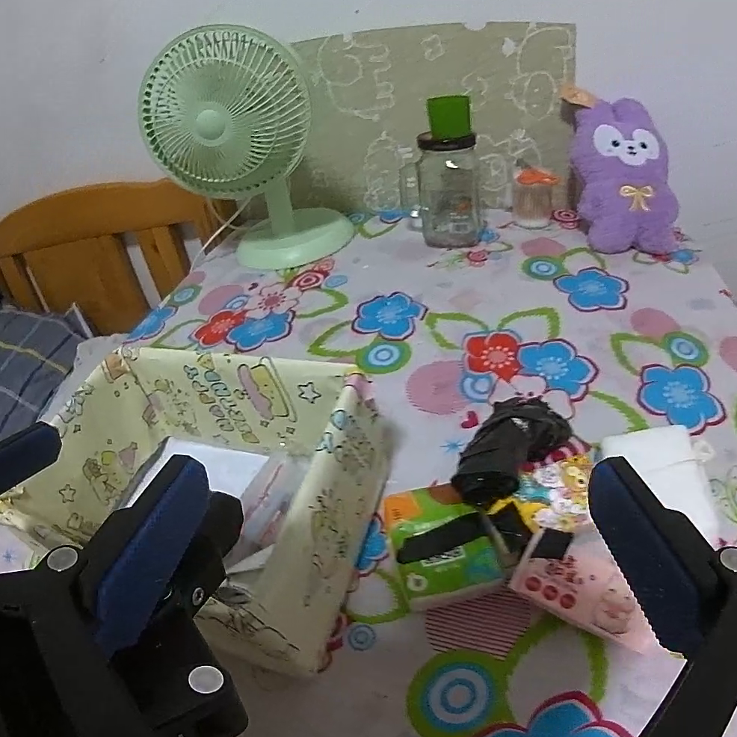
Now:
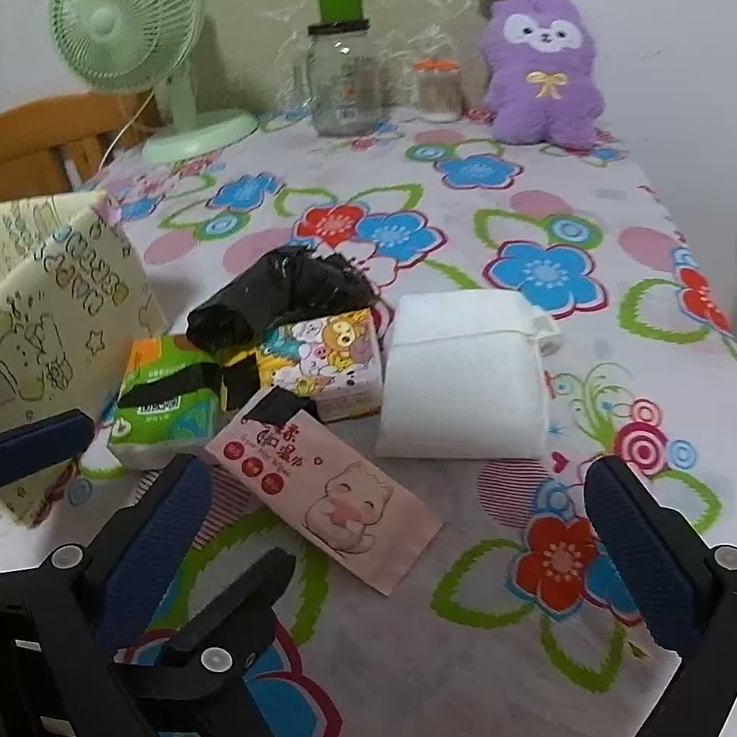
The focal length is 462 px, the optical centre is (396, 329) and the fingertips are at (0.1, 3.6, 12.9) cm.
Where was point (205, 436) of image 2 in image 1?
[500, 577]
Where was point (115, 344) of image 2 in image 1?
[369, 503]
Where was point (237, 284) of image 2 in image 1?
[496, 449]
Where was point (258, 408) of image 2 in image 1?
[538, 548]
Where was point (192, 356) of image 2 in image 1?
[456, 510]
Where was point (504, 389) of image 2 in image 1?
[696, 505]
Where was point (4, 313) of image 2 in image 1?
[317, 512]
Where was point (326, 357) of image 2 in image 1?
[570, 498]
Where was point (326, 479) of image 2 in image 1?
[600, 589]
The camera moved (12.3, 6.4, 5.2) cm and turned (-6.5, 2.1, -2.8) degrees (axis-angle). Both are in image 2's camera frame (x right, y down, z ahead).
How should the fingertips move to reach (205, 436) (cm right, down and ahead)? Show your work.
Same point in image 1: (500, 577)
Lens distortion: too large to triangulate
Depth by eye: about 18.0 cm
Right of the camera: about -8.1 cm
Down from the camera: about 4.6 cm
Offset = (right, down, depth) - fingertips = (-8.1, 4.6, 18.0) - (0.1, 3.6, 12.9) = (-8.2, 1.0, 5.1) cm
Is that point where the fingertips would close? no
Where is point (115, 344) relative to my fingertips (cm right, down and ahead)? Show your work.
Same point in image 1: (369, 503)
Lens distortion: too large to triangulate
Depth by eye: about 21.9 cm
Right of the camera: about -15.4 cm
Down from the camera: about 0.9 cm
Offset = (right, down, depth) - fingertips = (-15.4, 0.9, 21.9) - (0.1, 3.6, 12.9) = (-15.5, -2.7, 9.0) cm
Is that point where the fingertips would close? no
